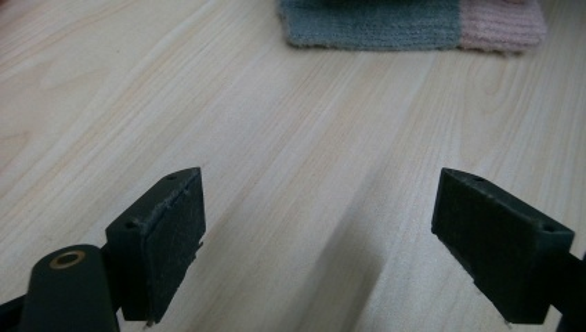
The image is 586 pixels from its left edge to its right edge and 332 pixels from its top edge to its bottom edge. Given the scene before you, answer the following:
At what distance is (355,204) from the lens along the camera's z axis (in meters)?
0.129

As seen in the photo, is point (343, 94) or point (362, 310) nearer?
point (362, 310)

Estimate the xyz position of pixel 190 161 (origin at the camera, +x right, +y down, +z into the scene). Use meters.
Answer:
(-0.044, -0.002, 0.126)

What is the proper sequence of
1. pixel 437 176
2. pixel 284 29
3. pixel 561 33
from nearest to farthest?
pixel 437 176 → pixel 284 29 → pixel 561 33

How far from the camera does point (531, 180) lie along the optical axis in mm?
146

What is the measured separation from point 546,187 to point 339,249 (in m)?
0.111

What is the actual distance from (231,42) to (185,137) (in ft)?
0.196

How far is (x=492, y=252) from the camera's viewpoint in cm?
7.2

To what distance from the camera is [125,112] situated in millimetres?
131

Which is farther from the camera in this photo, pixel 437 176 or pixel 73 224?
pixel 437 176

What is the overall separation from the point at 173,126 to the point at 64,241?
59 millimetres

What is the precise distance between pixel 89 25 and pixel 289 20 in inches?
3.93

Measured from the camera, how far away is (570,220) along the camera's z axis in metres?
0.140

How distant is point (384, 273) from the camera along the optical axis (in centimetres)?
11.9

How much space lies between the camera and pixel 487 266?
7.4 cm

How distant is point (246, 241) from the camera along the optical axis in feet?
0.382

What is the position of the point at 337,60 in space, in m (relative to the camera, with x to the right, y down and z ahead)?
(0.024, -0.057, 0.161)

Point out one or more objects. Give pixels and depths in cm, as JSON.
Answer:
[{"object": "grey glove", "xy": [369, 24], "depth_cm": 16.2}]
